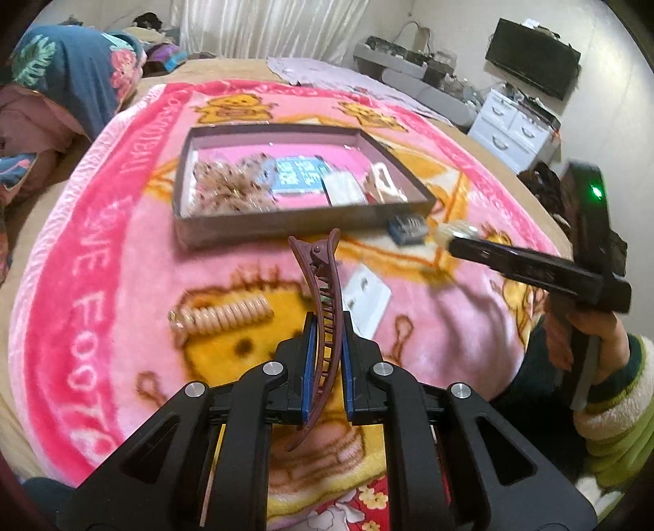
Question: Range to the white earring card located at x=366, y=295? (Unit: cm) Write numbers in words.
Answer: twenty centimetres

Question: Can you tell if the maroon toothed hair clip located at x=323, y=294 is closer to the camera than the spot at pixel x=288, y=159?
Answer: yes

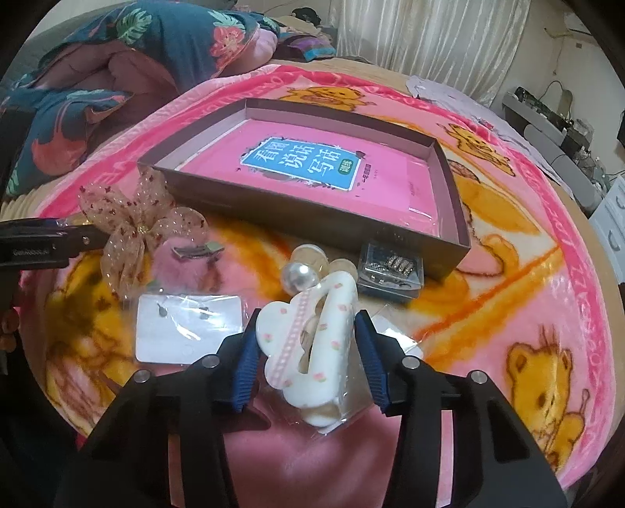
Question: Range to the sheer bow hair clip located at x=136, y=218? (Unit: cm) Write numbers in words.
Answer: fourteen centimetres

Question: Can you tell if the white earring card located at x=183, y=332 is closer to the camera than the spot at pixel x=328, y=235?
Answer: yes

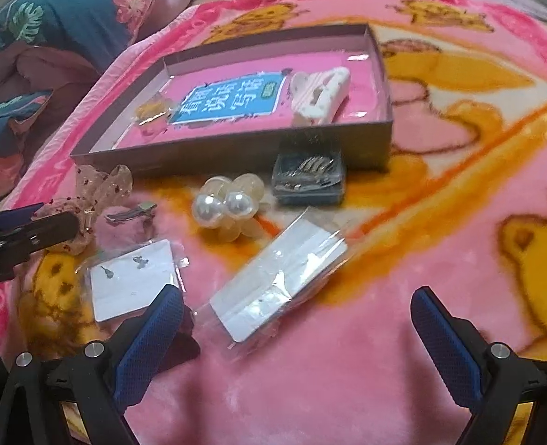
Question: Range to the pink bear blanket located at x=394, y=395? (Unit: cm) Write numbers in words.
Answer: eleven centimetres

Question: Can you tell if the spot at pixel x=264, y=439 is closer to the camera than the spot at pixel x=242, y=224?
Answer: yes

